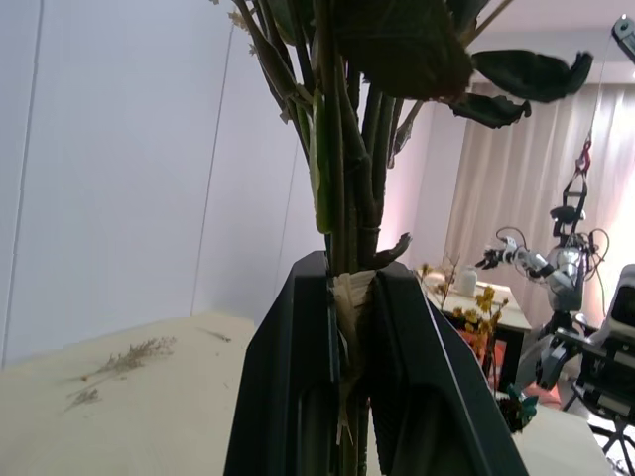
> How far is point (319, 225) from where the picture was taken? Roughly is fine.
8 centimeters.
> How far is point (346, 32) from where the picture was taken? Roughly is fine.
7 centimeters.
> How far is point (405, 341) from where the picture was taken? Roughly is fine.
6 centimeters.
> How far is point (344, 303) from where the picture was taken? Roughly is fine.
8 centimeters.
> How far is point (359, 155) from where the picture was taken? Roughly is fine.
8 centimeters.
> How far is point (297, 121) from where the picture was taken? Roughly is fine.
9 centimeters.
